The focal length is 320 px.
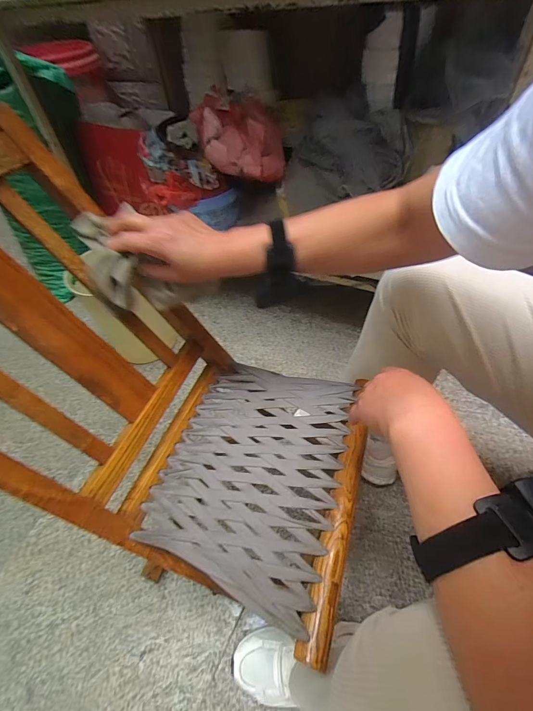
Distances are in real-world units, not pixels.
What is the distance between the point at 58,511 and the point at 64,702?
0.459 metres

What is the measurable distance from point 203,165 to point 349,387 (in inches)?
26.88

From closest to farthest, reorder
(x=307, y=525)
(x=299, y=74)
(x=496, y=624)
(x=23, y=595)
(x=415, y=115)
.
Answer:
(x=496, y=624), (x=307, y=525), (x=23, y=595), (x=415, y=115), (x=299, y=74)

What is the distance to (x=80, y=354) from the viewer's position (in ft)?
1.298

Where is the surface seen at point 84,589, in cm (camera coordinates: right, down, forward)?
(-35.4, 45.4, 63.0)

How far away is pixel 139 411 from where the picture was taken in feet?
1.460

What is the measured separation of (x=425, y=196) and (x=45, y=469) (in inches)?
36.16

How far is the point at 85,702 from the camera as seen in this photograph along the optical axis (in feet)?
1.741

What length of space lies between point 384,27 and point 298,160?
1.027 ft

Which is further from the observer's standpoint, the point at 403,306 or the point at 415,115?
the point at 415,115

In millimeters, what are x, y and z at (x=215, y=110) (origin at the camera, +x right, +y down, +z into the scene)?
(-122, -590, 781)

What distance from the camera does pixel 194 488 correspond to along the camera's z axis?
441 mm

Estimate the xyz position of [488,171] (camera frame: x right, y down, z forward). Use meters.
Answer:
(0.157, -0.129, 0.229)

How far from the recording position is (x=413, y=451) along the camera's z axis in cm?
24.6

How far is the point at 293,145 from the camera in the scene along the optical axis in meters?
0.924

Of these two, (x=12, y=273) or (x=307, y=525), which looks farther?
(x=307, y=525)

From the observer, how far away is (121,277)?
1.255 ft

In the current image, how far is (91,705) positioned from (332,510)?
53.6cm

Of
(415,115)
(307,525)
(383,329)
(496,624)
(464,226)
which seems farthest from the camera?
(415,115)

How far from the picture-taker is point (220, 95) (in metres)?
0.808

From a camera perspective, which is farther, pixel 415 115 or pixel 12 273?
pixel 415 115

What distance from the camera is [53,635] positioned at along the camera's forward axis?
587 mm

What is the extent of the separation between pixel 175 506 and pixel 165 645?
35.0cm
